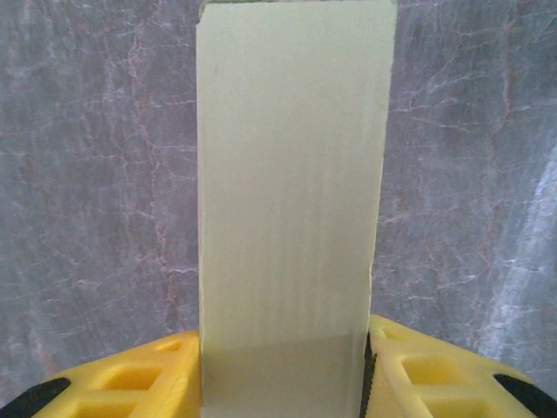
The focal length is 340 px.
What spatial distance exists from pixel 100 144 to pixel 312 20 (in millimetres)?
163

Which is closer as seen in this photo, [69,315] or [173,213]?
[173,213]

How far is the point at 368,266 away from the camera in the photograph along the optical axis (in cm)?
7.5

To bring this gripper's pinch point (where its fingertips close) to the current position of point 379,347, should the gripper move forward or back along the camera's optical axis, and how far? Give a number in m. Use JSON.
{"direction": "back", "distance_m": 0.020}

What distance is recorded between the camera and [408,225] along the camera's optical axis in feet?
0.565

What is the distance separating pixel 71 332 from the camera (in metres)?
0.220

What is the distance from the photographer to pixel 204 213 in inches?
2.97

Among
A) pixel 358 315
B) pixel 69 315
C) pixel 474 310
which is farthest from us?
pixel 69 315

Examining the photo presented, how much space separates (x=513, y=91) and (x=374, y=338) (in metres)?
0.141

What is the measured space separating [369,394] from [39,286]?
0.225 m

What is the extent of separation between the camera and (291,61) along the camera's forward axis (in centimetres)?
6.9

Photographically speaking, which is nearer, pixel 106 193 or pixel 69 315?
pixel 106 193

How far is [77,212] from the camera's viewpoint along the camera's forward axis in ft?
0.665

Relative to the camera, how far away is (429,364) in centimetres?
7.0

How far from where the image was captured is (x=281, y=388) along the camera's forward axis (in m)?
0.082

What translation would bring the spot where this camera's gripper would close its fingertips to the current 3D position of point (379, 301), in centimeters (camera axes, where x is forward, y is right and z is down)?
(8.9, 5.5, 1.4)

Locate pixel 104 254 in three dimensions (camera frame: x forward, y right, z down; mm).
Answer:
(205, -102, 27)

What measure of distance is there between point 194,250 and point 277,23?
14.7 cm

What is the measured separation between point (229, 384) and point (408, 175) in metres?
0.129

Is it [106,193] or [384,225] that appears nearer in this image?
[384,225]

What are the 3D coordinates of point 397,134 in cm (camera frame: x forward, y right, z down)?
(16.5, 5.9, -3.6)

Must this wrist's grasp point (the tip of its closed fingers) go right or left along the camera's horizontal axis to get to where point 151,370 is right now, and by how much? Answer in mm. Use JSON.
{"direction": "left", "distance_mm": 27}

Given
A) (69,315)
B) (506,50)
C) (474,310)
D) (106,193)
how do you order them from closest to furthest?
(506,50) → (474,310) → (106,193) → (69,315)

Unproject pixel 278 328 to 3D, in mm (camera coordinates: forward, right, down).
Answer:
(79, 1, 28)

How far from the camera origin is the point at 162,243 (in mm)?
197

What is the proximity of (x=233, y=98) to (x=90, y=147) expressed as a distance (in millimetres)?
156

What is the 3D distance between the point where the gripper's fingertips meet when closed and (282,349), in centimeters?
1.4
